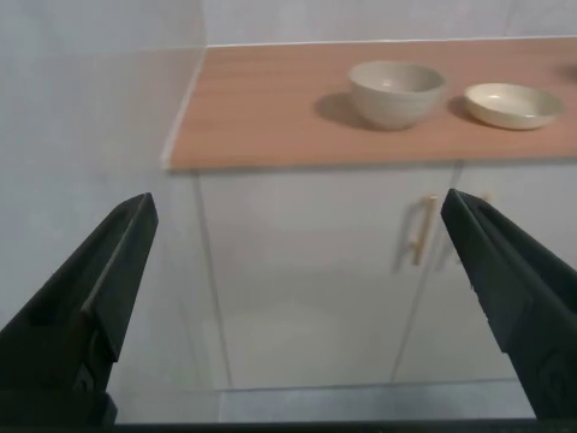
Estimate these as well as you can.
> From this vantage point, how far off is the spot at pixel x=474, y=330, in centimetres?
I'd say 82.6 cm.
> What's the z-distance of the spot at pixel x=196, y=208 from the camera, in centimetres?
Around 57.1 cm.
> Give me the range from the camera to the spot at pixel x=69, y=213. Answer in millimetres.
Estimated at 268 mm.
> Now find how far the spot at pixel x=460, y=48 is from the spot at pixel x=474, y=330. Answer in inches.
About 25.6 in.
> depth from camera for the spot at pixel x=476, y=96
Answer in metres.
I'd estimate 0.662 m.
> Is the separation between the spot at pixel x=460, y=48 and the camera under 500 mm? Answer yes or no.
No.
